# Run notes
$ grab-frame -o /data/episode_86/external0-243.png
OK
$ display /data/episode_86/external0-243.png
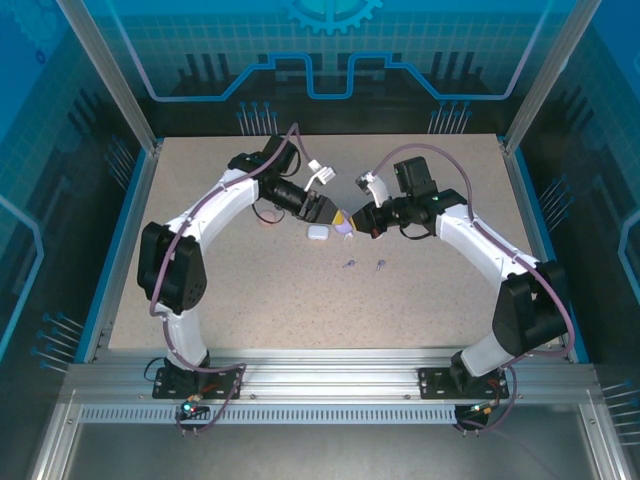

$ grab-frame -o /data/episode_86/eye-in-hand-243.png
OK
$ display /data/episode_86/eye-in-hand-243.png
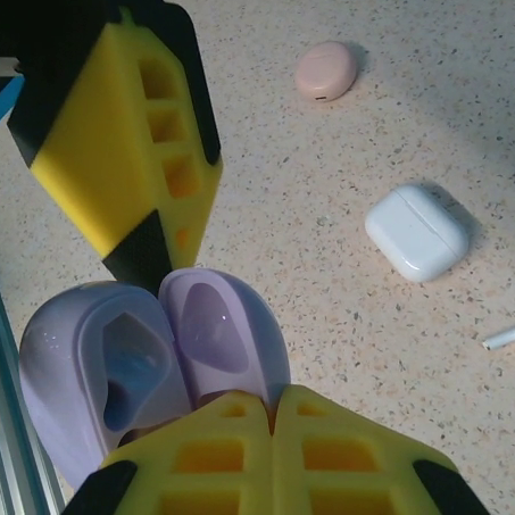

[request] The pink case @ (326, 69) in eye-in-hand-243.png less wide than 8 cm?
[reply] yes
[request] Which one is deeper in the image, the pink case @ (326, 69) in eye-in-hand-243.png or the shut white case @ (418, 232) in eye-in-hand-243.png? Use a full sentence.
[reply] Comparing the pink case @ (326, 69) in eye-in-hand-243.png and the shut white case @ (418, 232) in eye-in-hand-243.png, the more distant object is the pink case.
